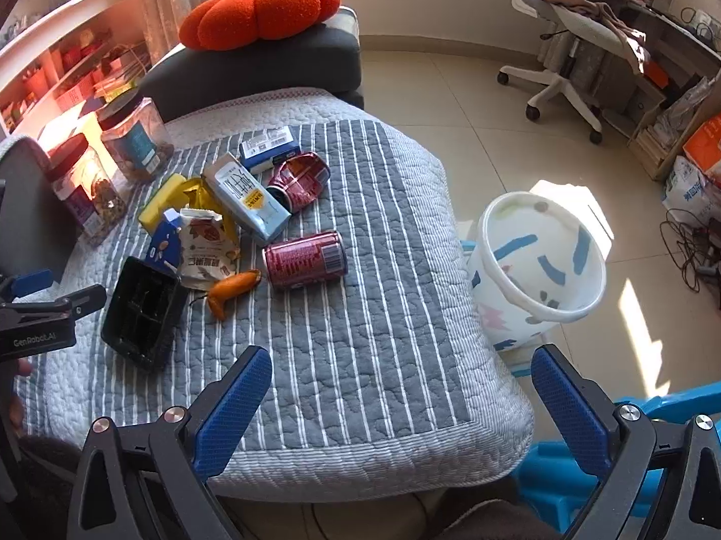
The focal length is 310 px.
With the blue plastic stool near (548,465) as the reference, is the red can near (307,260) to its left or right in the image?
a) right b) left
b) left
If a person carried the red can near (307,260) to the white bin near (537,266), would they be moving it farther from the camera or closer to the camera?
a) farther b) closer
a) farther
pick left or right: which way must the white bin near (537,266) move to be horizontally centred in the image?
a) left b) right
a) left
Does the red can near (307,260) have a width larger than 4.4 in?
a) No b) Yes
a) No
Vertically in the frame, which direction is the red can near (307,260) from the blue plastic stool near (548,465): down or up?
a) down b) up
b) up
